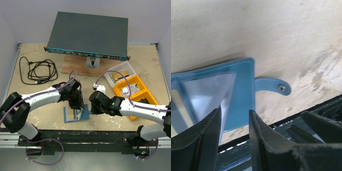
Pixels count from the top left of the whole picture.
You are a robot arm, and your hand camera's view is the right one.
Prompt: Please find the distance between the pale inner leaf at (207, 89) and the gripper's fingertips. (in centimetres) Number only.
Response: 3.8

